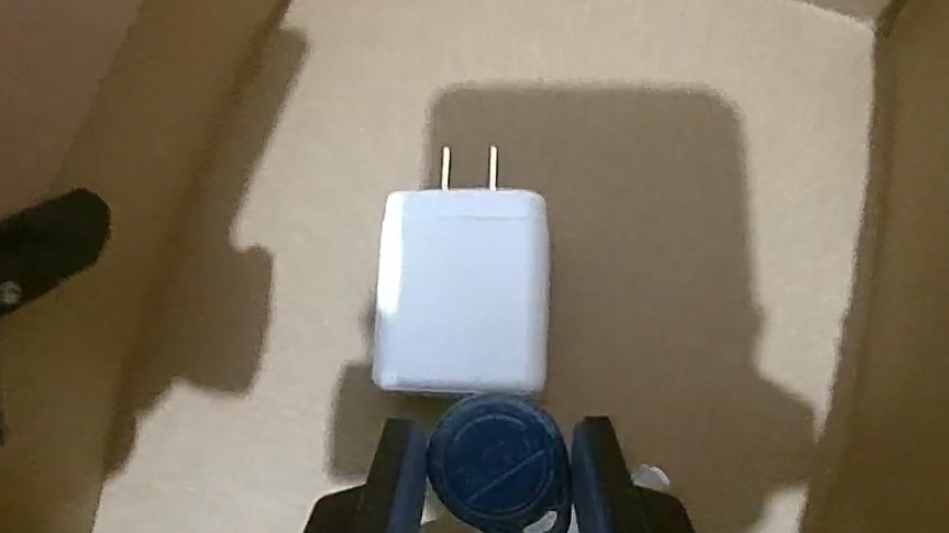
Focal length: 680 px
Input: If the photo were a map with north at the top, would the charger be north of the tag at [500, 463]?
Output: yes
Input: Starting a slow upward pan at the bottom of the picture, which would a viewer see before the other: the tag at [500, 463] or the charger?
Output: the tag
